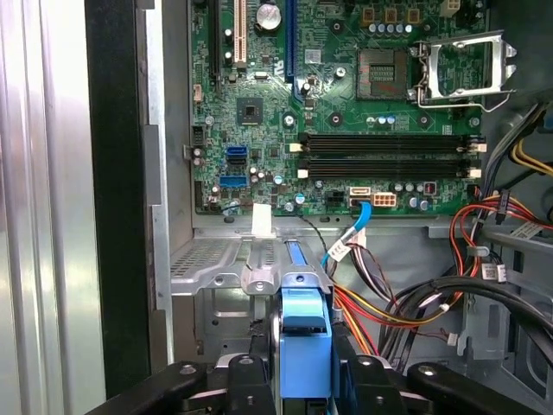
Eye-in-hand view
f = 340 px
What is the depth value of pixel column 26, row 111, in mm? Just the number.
297

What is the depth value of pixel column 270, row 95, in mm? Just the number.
285

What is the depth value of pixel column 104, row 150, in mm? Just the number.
131

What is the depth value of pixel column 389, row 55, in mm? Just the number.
283

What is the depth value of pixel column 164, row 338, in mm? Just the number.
147

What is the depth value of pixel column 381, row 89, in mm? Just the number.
285

